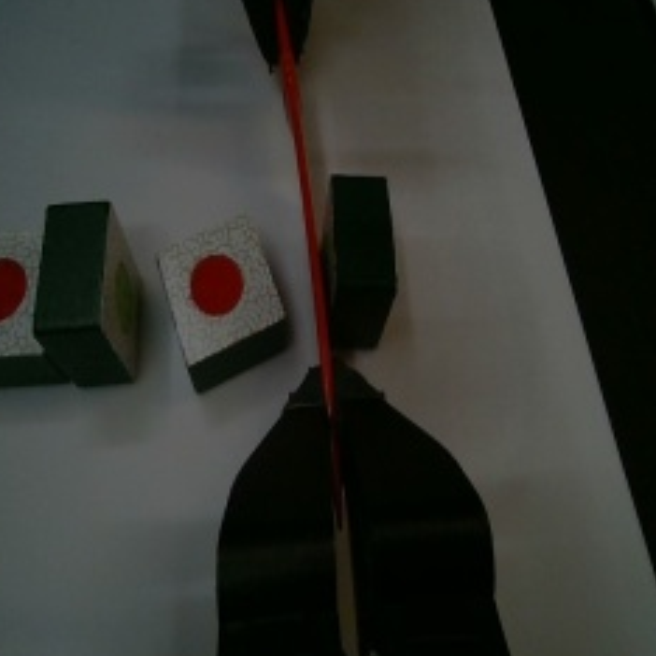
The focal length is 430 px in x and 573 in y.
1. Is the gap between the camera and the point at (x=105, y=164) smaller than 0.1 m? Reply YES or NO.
NO
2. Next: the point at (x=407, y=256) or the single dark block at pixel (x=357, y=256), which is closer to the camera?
single dark block at pixel (x=357, y=256)
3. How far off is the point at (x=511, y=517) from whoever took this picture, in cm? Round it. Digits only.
15
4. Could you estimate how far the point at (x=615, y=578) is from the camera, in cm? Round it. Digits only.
14
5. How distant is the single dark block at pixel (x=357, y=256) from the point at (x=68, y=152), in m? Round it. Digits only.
0.13
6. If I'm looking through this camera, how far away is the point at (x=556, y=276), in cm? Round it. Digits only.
17
